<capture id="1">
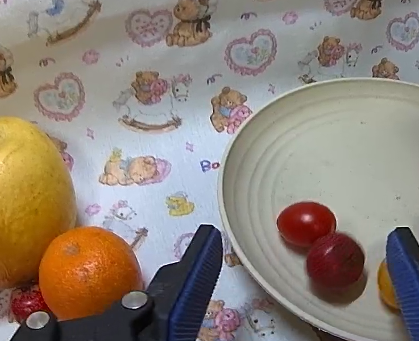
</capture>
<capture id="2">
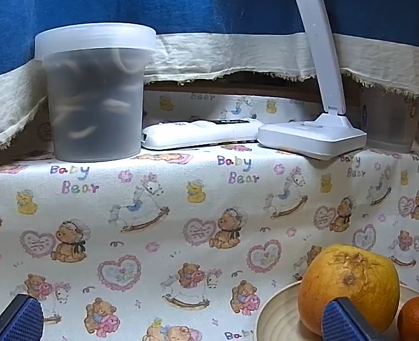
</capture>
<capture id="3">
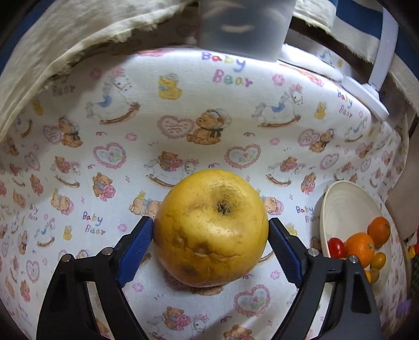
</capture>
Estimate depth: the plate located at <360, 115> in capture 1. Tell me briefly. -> That's 226 mm.
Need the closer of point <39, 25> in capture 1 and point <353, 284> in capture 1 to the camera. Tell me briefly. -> Point <353, 284> in capture 1 is the nearer one.
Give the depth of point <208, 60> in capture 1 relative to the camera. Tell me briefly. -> 221 mm or so.
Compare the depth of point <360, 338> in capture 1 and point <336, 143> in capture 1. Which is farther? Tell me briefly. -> Point <336, 143> in capture 1 is further away.
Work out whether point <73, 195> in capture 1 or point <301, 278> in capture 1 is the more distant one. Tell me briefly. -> The more distant is point <73, 195> in capture 1.
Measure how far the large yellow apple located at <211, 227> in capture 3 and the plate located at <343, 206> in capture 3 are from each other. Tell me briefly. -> About 232 mm.
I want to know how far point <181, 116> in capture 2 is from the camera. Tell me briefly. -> About 372 mm.
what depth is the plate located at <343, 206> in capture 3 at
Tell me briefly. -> About 182 mm.
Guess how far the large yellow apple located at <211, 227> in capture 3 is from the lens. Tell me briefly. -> Roughly 84 mm from the viewpoint.
